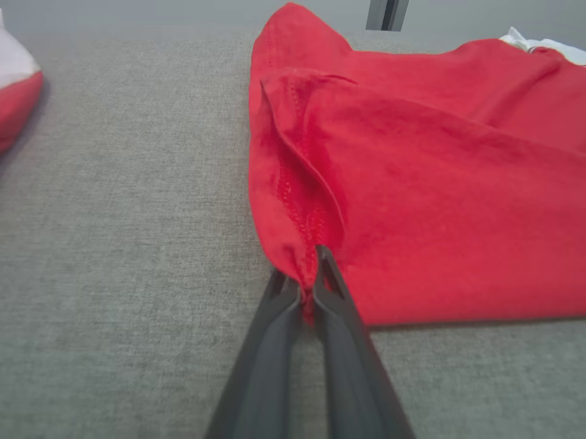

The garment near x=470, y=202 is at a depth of 0.127 metres.
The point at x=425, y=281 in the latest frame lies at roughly 0.109 metres from the camera.
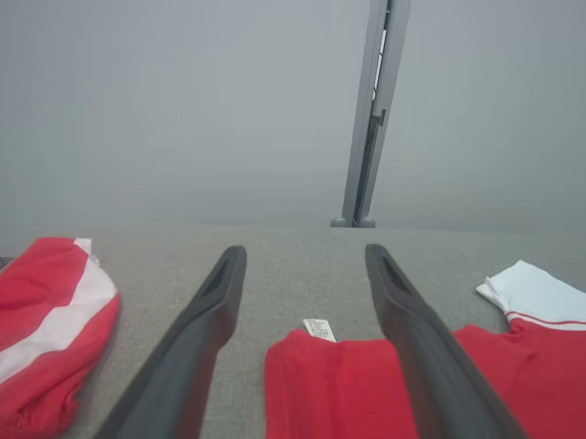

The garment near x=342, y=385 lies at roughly 0.210 metres from the camera.
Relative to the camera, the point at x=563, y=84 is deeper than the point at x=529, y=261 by 0.207 metres.
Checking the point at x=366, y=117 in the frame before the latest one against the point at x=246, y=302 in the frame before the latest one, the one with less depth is the point at x=246, y=302 in the frame before the latest one.
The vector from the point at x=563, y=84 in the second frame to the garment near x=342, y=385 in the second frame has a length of 0.772 metres.
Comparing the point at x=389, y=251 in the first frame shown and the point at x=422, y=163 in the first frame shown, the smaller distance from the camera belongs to the point at x=389, y=251 in the first frame shown.
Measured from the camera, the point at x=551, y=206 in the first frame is 0.125 metres away.
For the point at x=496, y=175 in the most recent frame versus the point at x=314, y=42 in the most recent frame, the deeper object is the point at x=496, y=175 in the most recent frame.
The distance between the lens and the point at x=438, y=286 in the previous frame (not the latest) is 0.108 metres.
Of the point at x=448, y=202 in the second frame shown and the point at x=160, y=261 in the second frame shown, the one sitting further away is the point at x=448, y=202 in the second frame shown.
